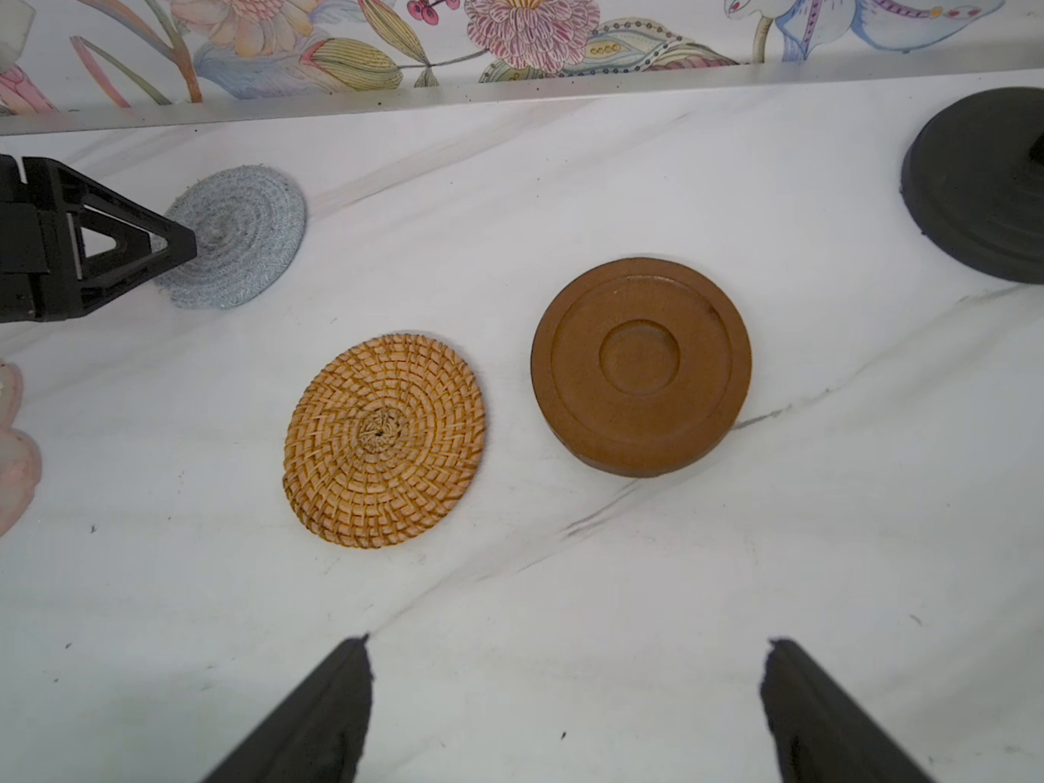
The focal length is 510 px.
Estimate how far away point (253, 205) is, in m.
0.340
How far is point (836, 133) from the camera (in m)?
0.304
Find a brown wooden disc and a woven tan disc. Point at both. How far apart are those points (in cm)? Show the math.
Brown wooden disc: at (640, 346), depth ≈ 26.2 cm
Woven tan disc: at (388, 424), depth ≈ 26.4 cm
Gap in the image plane ≈ 13.6 cm
Depth gap = 26.4 - 26.2 = 0.2 cm
Total distance = √(gap in the image plane² + depth gap²) = √(13.6² + 0.2²) = 13.6 cm
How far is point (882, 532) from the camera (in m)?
0.218
